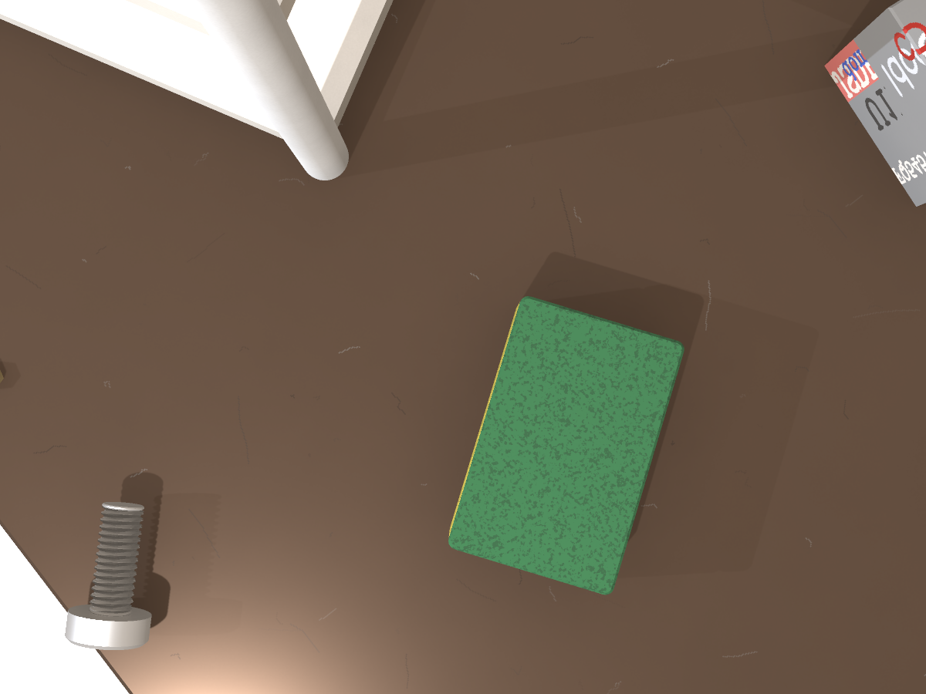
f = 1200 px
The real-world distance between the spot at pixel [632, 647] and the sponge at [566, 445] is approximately 9.2 cm.
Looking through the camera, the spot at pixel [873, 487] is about 46.7 cm away.
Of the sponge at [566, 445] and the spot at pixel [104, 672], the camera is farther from the spot at pixel [104, 672].
